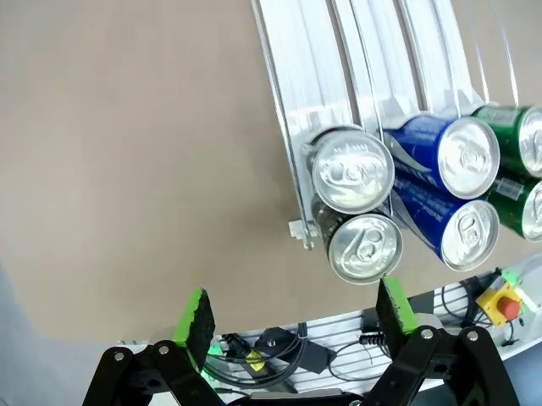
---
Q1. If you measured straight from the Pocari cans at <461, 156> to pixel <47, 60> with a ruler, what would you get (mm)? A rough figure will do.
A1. approx. 438 mm

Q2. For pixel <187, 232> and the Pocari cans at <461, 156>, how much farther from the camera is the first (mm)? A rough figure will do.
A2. approx. 170 mm

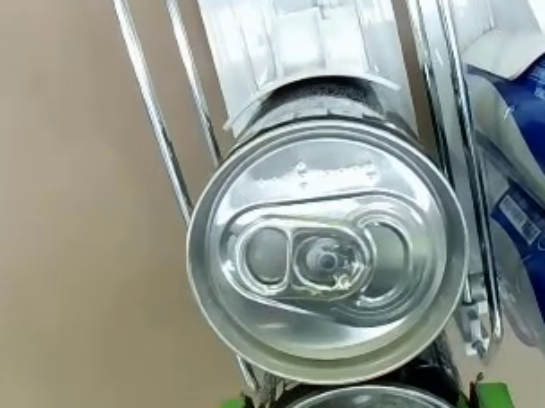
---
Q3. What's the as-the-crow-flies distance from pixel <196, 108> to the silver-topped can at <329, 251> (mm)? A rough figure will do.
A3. approx. 135 mm

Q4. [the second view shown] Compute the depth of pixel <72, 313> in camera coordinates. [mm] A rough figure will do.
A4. approx. 267 mm

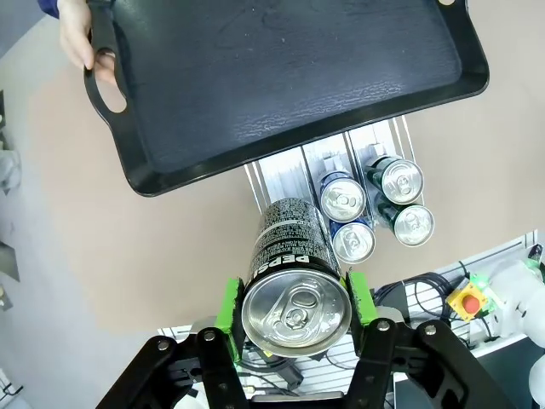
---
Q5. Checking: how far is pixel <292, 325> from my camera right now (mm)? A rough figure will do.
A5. approx. 131 mm

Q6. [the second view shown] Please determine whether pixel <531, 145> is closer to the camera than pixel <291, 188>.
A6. no

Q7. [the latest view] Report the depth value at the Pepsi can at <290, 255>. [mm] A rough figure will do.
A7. approx. 138 mm

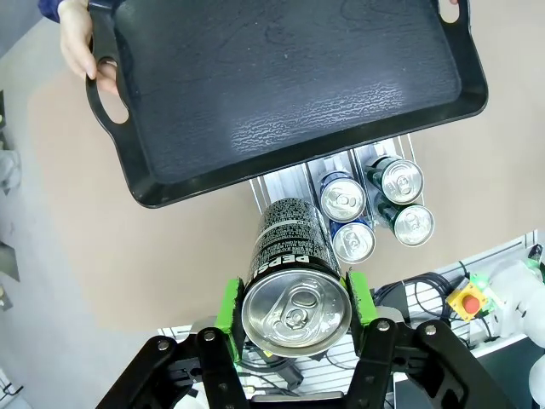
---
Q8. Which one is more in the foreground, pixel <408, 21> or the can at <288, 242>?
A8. the can at <288, 242>

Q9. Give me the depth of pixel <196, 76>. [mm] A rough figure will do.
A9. approx. 305 mm

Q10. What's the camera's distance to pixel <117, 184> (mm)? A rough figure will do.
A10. approx. 536 mm

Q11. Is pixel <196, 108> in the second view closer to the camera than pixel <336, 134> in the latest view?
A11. yes

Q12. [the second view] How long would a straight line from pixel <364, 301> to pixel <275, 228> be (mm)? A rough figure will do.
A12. approx. 21 mm

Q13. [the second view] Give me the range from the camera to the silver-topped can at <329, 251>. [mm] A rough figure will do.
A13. approx. 114 mm

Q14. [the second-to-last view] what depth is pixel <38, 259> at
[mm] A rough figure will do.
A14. approx. 1389 mm

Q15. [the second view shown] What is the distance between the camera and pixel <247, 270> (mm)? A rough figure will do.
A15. approx. 117 mm

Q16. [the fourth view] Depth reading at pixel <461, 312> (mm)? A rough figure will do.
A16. approx. 576 mm

